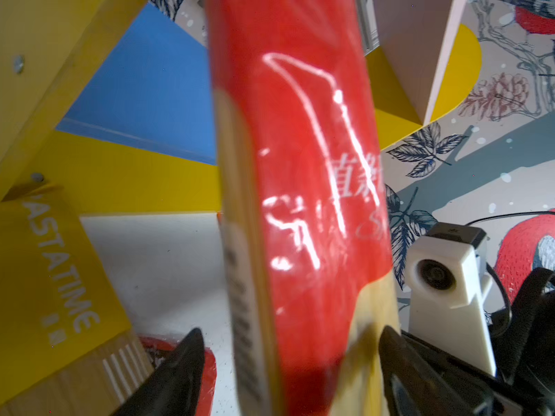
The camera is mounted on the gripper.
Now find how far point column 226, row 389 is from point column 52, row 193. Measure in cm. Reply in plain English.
Point column 226, row 389 lies at a distance from point column 52, row 193 of about 29.5 centimeters.
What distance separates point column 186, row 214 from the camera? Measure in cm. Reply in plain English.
The range from the camera to point column 186, row 214 is 39.2 centimeters.
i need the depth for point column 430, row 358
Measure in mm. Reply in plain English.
Point column 430, row 358 appears at a camera distance of 150 millimeters.
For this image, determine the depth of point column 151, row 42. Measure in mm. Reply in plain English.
In this image, the depth of point column 151, row 42 is roughly 256 millimeters.
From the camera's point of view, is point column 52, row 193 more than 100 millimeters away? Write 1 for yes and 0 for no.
1
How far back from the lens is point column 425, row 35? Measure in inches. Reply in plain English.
Point column 425, row 35 appears at a camera distance of 10.4 inches.
